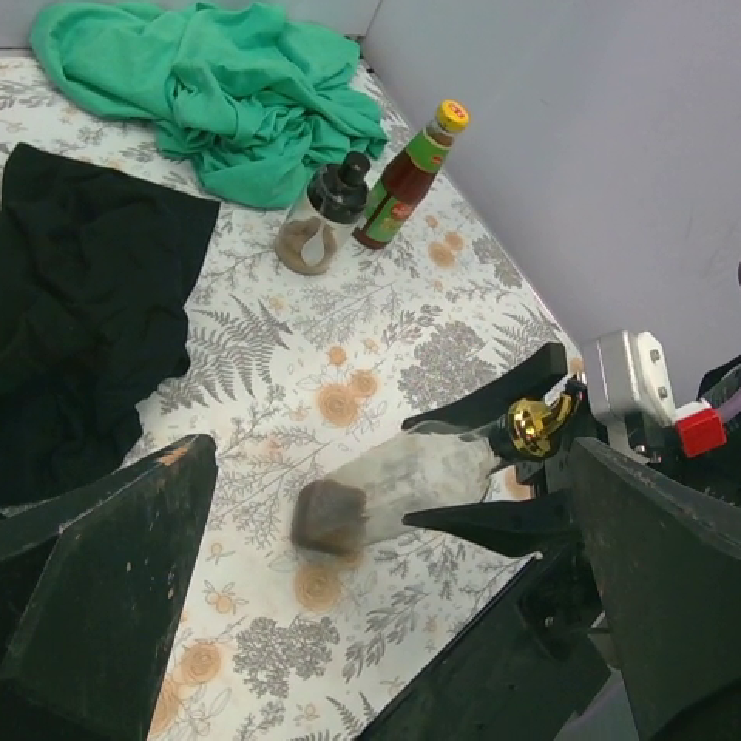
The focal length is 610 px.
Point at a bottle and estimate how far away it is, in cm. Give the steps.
Position in the image: (406, 178)
Endpoints: (391, 161), (430, 186)
Size in pixels = √((430 − 391)² + (186 − 161)²) = 46 px
Actual size ≈ 4.8 cm
Depth = focal length × actual size ÷ size in pixels = 610 × 4.8 ÷ 46 = 63.7 cm
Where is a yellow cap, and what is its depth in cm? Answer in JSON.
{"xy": [451, 115], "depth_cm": 57.6}
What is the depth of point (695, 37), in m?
0.639
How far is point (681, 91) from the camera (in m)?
0.664
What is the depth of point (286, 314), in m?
0.609
